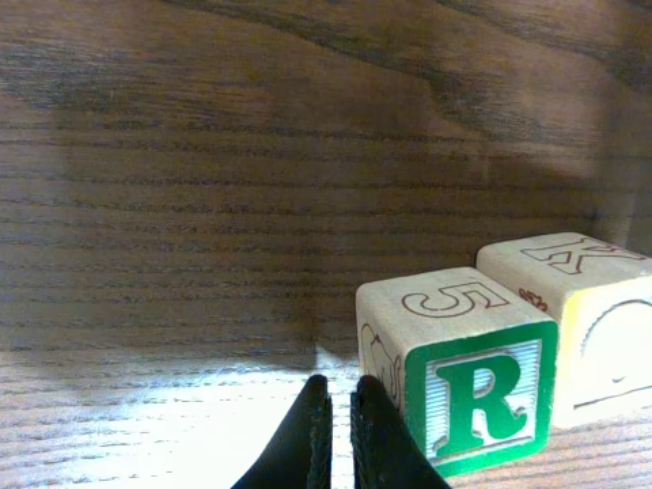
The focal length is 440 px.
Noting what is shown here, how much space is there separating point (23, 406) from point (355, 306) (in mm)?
73

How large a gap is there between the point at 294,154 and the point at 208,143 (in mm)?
17

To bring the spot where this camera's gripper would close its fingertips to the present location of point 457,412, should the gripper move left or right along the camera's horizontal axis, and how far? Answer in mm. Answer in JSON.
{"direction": "right", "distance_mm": 22}

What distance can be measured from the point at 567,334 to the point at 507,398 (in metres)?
0.017

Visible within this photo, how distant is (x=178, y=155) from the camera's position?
0.280 feet

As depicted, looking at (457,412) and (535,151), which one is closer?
(457,412)

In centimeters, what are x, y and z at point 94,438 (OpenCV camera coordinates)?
(-5.1, 4.2, 9.7)

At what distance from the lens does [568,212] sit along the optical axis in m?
0.108

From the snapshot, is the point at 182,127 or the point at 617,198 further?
the point at 617,198

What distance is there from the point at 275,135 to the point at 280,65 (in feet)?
0.043

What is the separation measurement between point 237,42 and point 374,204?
0.138 feet

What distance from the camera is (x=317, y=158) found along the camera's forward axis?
91mm

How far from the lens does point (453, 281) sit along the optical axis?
3.81 inches

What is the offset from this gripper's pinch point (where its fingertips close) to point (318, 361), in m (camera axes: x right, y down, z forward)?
(-0.003, -0.006, 0.009)

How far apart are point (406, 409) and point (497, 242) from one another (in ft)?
0.164

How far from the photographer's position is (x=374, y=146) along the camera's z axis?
3.66 inches

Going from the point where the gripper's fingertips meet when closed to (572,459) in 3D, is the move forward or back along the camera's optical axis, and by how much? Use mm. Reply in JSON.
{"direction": "forward", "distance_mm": 39}

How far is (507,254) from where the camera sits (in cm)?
9.8

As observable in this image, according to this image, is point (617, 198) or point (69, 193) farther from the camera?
point (617, 198)

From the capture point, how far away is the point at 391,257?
101 millimetres

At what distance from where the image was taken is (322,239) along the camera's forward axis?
96 mm

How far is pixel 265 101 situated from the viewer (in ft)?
0.282

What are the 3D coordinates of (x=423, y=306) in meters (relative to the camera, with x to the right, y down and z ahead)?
(0.019, 0.012, 0.087)

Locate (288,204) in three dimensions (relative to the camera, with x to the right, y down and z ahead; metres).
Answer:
(-0.008, -0.008, 0.092)

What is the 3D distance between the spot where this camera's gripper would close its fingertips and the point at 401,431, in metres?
0.027
